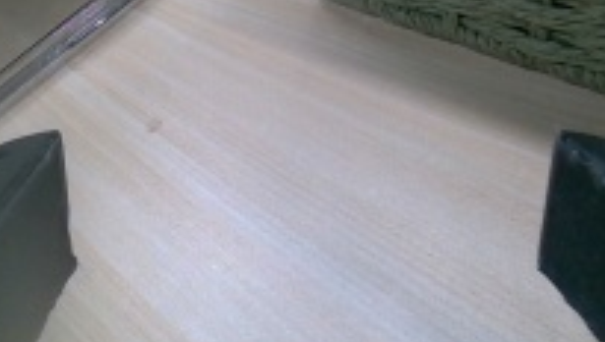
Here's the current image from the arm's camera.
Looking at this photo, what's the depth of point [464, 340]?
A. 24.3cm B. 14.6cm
B.
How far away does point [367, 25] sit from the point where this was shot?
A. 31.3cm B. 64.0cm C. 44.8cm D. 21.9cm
D.
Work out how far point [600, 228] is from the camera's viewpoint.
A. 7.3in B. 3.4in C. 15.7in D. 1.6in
B.
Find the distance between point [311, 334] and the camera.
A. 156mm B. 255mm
A.
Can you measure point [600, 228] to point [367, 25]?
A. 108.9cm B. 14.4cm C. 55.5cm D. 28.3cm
B.
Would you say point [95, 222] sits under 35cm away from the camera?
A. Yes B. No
A.
